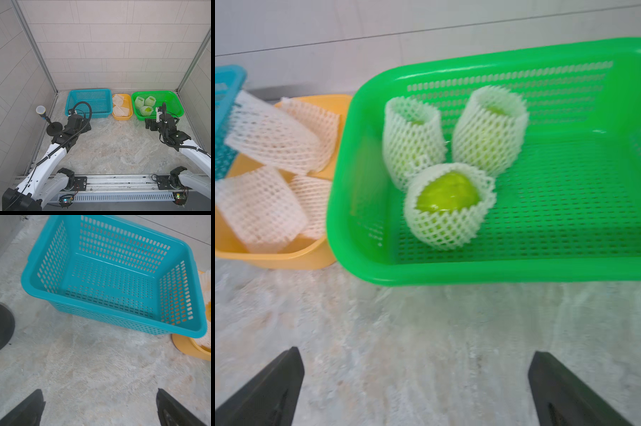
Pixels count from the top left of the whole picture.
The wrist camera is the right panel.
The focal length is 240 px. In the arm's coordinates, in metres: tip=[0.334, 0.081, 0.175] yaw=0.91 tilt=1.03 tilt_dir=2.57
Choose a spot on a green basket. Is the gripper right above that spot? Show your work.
Green basket: pixel (545, 275)
Where the gripper would land: (440, 376)
Offset right in the image: about 0.081 m
Offset up in the image: about 0.054 m
Image right, in the arm's axes = (cos(yaw), sin(yaw)) = (cos(0.91), sin(0.91)) = (0.614, 0.790)
Image up, in the arm's axes = (-sin(yaw), cos(yaw)) = (-0.790, 0.614)
Move = offset right * image right + offset up * image up = 0.081 * (0.614, 0.790) + 0.054 * (-0.790, 0.614) = (0.007, 0.097) m
New position = tip + move = (0.334, 0.081) + (0.007, 0.097) = (0.341, 0.178) m
Distance to move = sqrt(0.007^2 + 0.097^2) = 0.097 m
Lined up (within 0.02 m)? 0.097 >= 0.02, so no
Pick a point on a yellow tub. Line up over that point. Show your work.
Yellow tub: pixel (276, 260)
Where the gripper would land: (440, 376)
Offset right in the image: about -0.155 m
Offset up in the image: about 0.090 m
Image right, in the arm's axes = (cos(yaw), sin(yaw)) = (cos(0.91), sin(0.91)) = (0.614, 0.790)
Image up, in the arm's axes = (-sin(yaw), cos(yaw)) = (-0.790, 0.614)
Move = offset right * image right + offset up * image up = -0.155 * (0.614, 0.790) + 0.090 * (-0.790, 0.614) = (-0.166, -0.067) m
New position = tip + move = (0.334, 0.081) + (-0.166, -0.067) = (0.168, 0.014) m
Distance to move = sqrt((-0.166)^2 + (-0.067)^2) = 0.179 m
Already lined up (within 0.02 m)? 0.179 >= 0.02, so no
